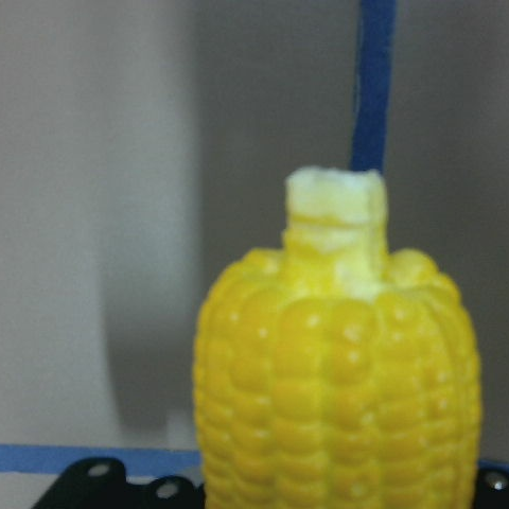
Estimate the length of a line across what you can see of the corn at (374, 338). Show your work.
Real size ≈ 5.8 cm
Edge pixels: (196, 338), (474, 338)
Size in pixels = 474 - 196 = 278 px
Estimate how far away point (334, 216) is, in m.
0.097
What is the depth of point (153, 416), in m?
0.156
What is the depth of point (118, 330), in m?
0.151
